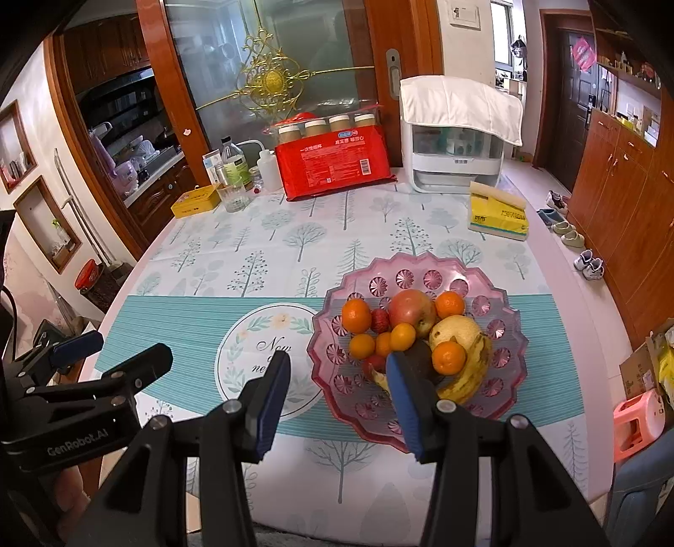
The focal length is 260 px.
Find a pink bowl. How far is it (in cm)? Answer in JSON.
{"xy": [357, 401], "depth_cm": 27.8}
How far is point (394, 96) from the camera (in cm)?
56.8
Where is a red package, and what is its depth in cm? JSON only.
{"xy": [335, 160], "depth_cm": 59.6}
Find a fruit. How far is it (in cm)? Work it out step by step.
Pixel: (410, 306)
Opposite edges: (390, 301), (434, 321)
Apparent span = √((434 - 390)² + (321 - 301)²) = 48 px
True span ≈ 6.6 cm
Distance from the camera = focal length × true span / apparent span = 260 × 6.6 / 48 = 35.8 cm
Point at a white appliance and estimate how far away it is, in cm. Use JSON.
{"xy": [455, 126], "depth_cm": 42.1}
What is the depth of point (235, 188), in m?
0.647
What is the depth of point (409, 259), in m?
0.377
